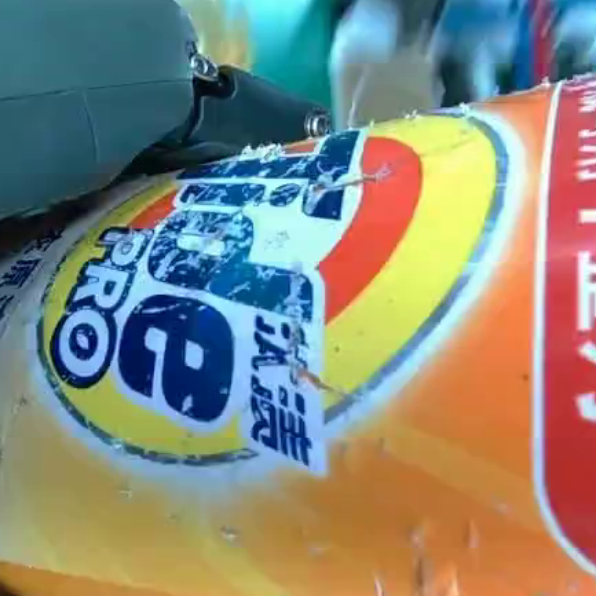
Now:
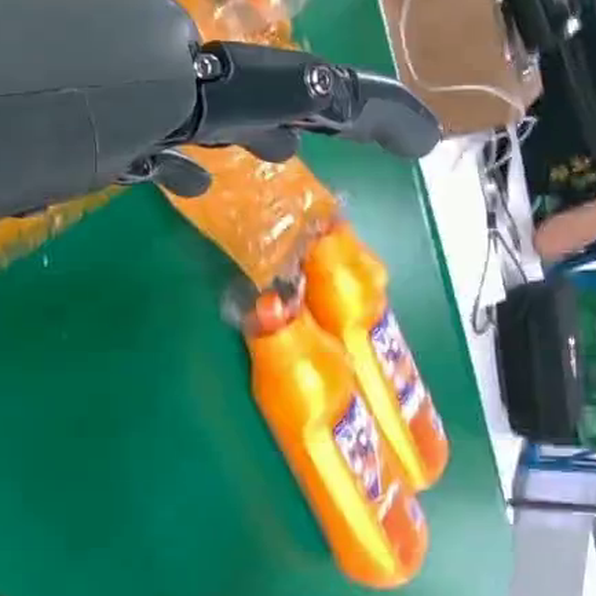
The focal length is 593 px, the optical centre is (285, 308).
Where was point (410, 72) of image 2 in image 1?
hidden
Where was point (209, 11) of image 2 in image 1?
hidden
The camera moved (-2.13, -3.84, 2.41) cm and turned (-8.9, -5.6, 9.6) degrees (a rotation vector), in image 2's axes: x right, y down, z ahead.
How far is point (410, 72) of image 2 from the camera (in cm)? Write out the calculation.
In image 1: hidden, so can't triangulate
Estimated depth ≈ 64.3 cm
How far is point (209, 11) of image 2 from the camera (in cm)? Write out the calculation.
In image 1: hidden, so can't triangulate
Estimated depth ≈ 38.0 cm
